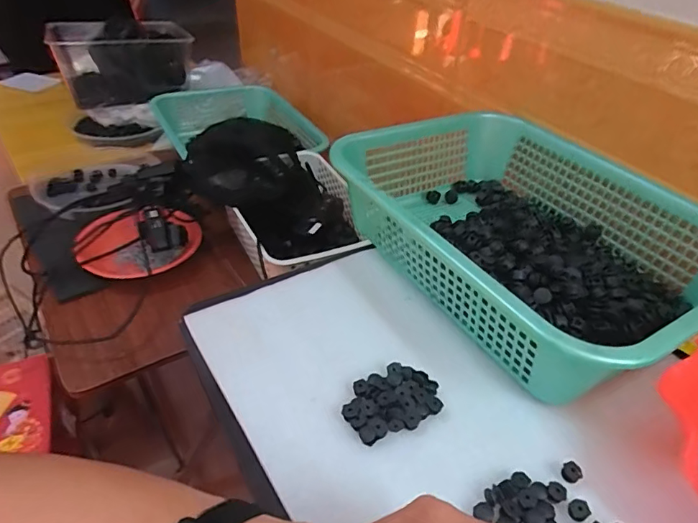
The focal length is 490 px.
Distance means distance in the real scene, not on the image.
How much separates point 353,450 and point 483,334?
0.15 m

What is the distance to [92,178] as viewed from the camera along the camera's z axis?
1019 millimetres

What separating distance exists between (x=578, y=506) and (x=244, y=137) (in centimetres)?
71.1

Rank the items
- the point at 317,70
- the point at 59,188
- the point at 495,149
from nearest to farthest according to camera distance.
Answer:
the point at 495,149, the point at 59,188, the point at 317,70

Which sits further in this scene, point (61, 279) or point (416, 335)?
point (61, 279)

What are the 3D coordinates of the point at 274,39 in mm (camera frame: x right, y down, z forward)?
(-203, -608, 1356)

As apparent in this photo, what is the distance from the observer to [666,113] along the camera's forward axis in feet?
1.65

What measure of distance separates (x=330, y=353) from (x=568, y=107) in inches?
16.71

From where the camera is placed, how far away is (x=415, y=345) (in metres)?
0.46

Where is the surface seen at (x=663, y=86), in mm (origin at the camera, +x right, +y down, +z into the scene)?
(324, -180, 496)

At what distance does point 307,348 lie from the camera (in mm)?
448

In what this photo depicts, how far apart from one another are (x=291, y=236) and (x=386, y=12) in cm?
52.9

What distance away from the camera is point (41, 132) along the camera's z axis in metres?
1.11

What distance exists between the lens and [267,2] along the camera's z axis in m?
1.26

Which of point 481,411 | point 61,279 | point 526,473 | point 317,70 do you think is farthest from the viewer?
point 317,70

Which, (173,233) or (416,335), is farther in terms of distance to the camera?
(173,233)

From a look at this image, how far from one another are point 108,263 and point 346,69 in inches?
30.06

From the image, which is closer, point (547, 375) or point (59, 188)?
point (547, 375)

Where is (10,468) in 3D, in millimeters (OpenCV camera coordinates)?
(-198, 121, 296)

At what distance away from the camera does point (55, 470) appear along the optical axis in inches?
11.78

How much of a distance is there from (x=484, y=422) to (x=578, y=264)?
221mm

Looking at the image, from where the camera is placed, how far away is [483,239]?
53.8 centimetres

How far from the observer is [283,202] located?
2.725 ft
